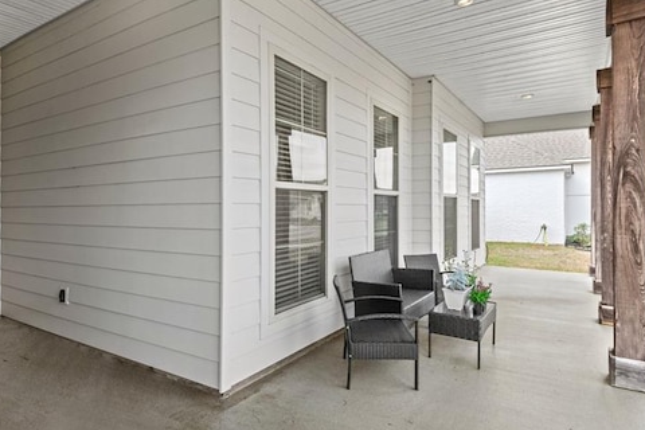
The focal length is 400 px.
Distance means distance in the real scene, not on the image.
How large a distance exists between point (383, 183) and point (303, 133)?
1.79 m

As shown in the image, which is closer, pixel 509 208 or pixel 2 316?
pixel 2 316

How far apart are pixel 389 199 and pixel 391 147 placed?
27.8 inches

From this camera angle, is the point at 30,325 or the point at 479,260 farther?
the point at 479,260

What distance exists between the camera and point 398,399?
9.07 ft

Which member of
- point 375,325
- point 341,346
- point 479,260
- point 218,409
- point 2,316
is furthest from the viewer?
point 479,260

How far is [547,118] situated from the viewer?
8.40m

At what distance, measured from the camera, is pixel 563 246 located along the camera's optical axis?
42.7ft

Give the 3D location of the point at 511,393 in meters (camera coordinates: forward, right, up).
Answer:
(2.90, 1.34, -1.27)

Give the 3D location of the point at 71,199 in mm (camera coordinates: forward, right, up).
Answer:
(3832, -2413, 149)

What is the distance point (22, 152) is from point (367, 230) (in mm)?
3948

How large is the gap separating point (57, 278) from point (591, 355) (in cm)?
510

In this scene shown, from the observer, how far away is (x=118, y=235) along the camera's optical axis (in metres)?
3.38

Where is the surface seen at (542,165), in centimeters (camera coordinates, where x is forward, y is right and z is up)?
(1348, 728, 163)

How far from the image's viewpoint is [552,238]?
13.3 m

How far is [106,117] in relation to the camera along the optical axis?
348cm

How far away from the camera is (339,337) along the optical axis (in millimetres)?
4121

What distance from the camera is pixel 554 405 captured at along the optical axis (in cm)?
272

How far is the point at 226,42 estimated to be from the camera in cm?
275

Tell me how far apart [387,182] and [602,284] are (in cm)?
281

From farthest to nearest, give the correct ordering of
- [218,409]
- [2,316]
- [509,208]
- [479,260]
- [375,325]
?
[509,208], [479,260], [2,316], [375,325], [218,409]

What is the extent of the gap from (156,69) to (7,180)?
289 cm

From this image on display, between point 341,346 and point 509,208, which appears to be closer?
point 341,346
